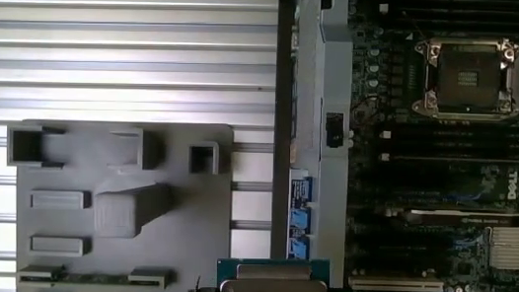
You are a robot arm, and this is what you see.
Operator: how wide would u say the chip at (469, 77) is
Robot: about 6.0 cm
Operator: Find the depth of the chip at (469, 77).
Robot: about 36.6 cm
